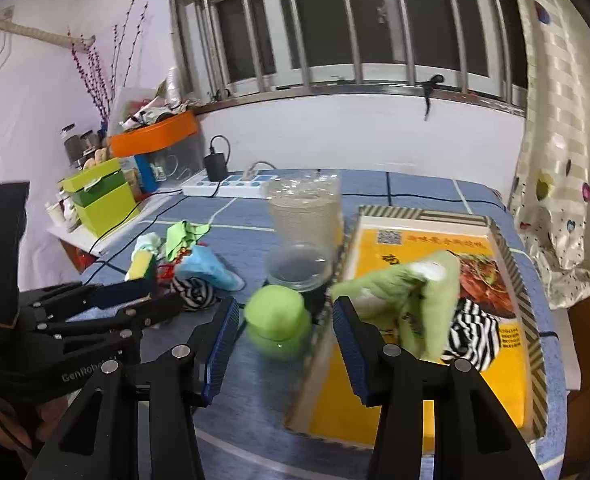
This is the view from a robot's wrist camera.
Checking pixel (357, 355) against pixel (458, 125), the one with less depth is pixel (357, 355).
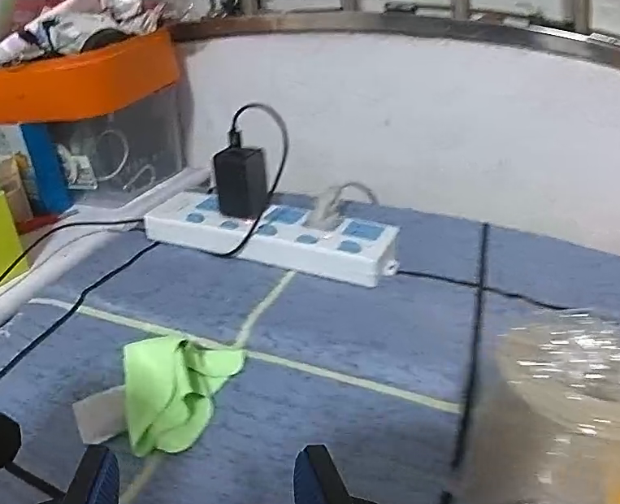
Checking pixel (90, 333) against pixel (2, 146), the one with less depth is pixel (90, 333).
